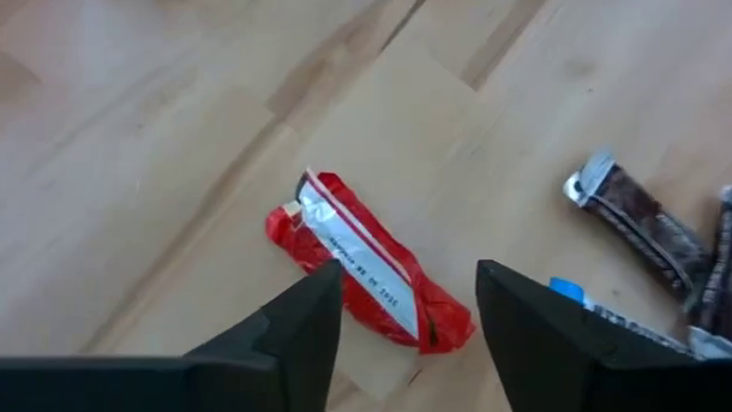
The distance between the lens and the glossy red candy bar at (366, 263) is 13.4 centimeters.
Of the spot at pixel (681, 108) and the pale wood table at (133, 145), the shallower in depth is the pale wood table at (133, 145).
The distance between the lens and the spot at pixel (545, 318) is 7.0 centimeters.
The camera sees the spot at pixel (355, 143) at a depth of 16.0 centimeters.
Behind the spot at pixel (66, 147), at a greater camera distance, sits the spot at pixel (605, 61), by 3.0 centimeters.
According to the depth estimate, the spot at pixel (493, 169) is 16.5 centimeters from the camera.
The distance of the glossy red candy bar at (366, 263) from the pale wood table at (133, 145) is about 10.1 centimeters.
